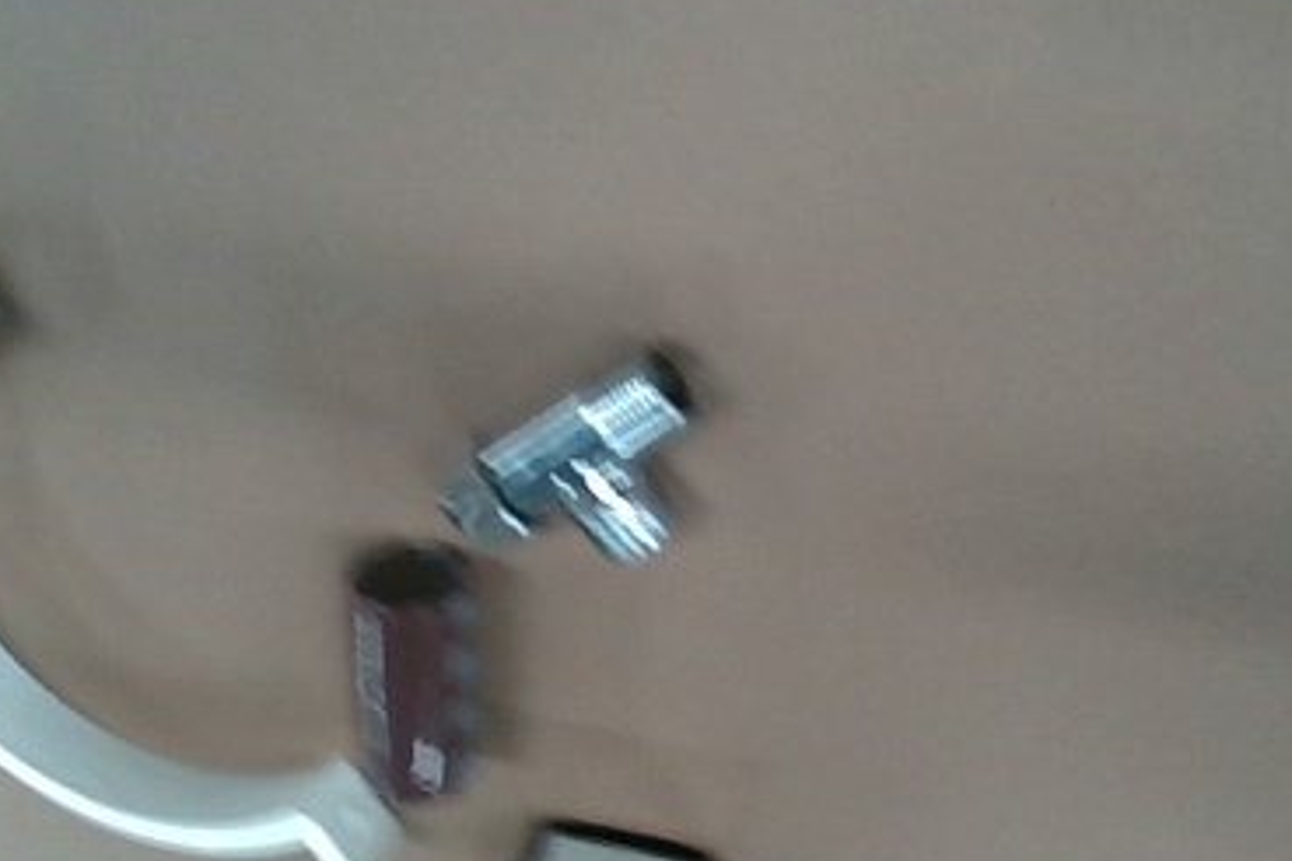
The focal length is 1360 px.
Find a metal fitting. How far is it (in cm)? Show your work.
Position in the image: (572, 453)
Opposite edges: (547, 410), (629, 561)
Span in the image = √((629 − 547)² + (561 − 410)²) = 172 px
True span ≈ 3.9 cm
Depth = focal length × true span ÷ span in the image = 1360 × 3.9 ÷ 172 = 30.8 cm
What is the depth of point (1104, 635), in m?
0.299
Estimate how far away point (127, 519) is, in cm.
35.2
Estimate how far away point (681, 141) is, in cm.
26.7
